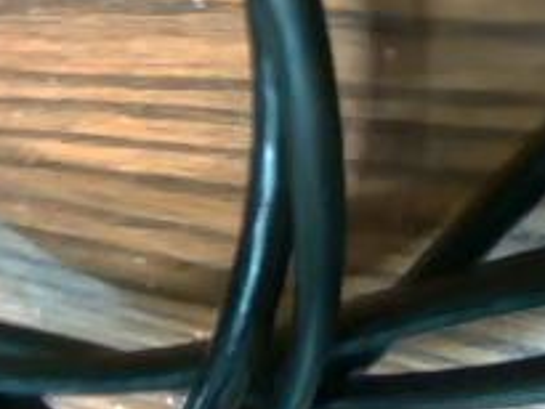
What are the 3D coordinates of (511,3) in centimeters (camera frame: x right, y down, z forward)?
(2.0, -1.7, 7.2)

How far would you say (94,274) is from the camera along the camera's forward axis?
0.13 m

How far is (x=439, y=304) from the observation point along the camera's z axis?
0.09m

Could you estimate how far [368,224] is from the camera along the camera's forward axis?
0.309 ft

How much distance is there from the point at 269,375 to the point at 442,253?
24 mm

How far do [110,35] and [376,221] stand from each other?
3.7 cm

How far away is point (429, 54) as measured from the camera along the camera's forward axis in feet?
0.26

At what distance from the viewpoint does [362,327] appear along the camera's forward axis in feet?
0.30

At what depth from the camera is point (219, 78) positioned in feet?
0.31

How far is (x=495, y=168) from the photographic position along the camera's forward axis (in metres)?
0.08

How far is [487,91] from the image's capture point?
0.254 feet

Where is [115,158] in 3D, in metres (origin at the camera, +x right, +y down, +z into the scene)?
(-0.019, -0.006, 0.113)

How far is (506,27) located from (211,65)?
34mm

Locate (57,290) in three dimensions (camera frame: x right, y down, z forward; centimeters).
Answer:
(-3.3, 1.4, 13.8)

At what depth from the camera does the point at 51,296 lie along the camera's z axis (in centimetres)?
14.0

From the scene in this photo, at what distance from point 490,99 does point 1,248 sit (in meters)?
0.09
